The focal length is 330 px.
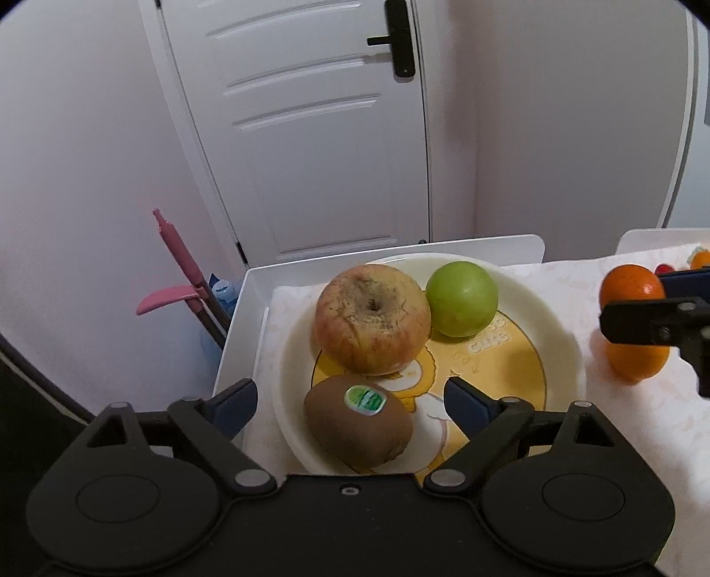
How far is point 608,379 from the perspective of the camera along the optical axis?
0.19 m

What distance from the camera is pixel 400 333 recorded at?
0.18 metres

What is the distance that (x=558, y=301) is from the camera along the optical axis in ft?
0.81

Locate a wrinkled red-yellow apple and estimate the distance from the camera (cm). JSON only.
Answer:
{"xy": [372, 318], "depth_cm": 18.3}

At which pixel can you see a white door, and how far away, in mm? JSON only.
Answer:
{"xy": [311, 133], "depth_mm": 959}

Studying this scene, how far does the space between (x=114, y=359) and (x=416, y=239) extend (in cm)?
111.1

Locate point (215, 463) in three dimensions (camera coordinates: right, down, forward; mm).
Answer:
(-30, 34, 62)

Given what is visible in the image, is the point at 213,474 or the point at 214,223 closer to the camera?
the point at 213,474

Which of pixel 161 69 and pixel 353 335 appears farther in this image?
pixel 161 69

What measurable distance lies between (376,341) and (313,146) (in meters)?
0.99

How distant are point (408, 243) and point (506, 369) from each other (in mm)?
1130

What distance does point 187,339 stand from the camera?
912mm

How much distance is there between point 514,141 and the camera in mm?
736

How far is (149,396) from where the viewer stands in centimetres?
68.2

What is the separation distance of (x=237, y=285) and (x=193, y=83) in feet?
2.70

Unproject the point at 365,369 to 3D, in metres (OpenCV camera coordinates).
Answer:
(0.009, 0.036, 0.189)

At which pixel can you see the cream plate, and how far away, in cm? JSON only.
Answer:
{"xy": [564, 351], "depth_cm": 18.4}

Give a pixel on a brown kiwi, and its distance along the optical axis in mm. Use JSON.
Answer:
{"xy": [357, 425], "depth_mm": 153}

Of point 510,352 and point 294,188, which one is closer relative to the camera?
point 510,352

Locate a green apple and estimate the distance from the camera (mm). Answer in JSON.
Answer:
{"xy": [462, 298], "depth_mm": 205}

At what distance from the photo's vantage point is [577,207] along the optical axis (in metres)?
0.54

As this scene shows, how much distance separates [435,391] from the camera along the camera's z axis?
206mm
